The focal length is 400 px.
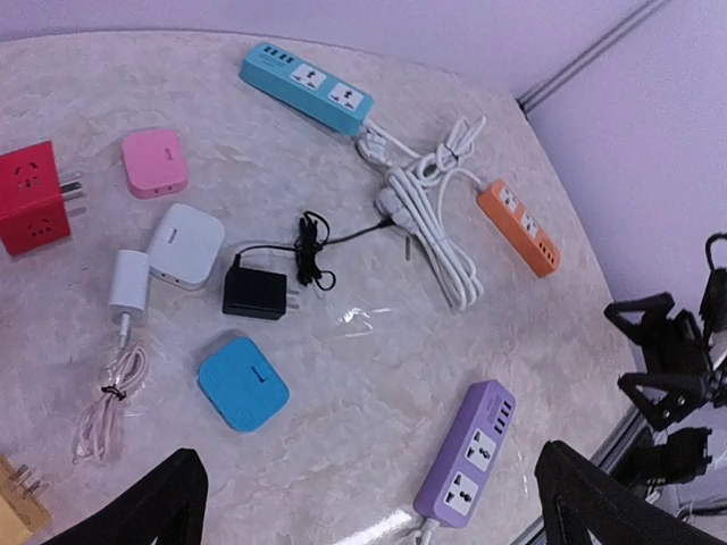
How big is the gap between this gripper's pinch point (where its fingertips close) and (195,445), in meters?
0.228

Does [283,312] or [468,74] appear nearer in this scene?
[283,312]

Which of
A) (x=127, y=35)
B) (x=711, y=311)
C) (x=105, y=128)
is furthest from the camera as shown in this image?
(x=127, y=35)

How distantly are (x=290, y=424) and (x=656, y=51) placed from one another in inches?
35.72

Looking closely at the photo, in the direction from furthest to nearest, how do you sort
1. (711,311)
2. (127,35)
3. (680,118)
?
(680,118)
(127,35)
(711,311)

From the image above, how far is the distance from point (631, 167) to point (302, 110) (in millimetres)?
672

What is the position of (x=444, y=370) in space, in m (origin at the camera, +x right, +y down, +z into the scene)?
(0.085, 0.103, 0.411)

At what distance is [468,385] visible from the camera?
0.420 meters

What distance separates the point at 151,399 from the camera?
0.261 m

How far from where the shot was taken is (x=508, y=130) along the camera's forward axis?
2.314 ft

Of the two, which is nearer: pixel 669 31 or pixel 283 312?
pixel 283 312

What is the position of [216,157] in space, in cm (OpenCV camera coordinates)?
(-14.6, -11.4, 36.6)

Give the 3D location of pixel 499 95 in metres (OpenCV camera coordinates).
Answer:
(0.281, -0.370, 0.752)

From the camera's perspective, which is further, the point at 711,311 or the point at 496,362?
the point at 496,362

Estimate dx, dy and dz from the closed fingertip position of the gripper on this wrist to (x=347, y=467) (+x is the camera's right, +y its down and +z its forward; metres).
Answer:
(-0.016, 0.116, 0.224)

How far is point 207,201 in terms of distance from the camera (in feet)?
1.129

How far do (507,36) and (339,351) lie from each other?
0.624 meters

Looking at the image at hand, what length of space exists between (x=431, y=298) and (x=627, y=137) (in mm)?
610

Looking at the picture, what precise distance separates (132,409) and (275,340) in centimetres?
13.3

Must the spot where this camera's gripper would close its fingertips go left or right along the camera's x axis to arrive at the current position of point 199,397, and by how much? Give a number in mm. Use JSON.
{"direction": "left", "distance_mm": 128}

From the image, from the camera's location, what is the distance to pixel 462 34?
1.901 feet

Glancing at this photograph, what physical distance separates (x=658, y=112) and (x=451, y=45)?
44.4 cm

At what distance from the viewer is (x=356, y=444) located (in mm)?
331

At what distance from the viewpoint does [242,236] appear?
0.351 m

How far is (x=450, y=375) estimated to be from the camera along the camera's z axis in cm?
41.2

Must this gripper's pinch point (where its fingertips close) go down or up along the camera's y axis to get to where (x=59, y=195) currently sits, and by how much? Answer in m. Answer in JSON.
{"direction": "up", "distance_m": 0.105}

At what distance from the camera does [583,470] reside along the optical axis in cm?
7.3
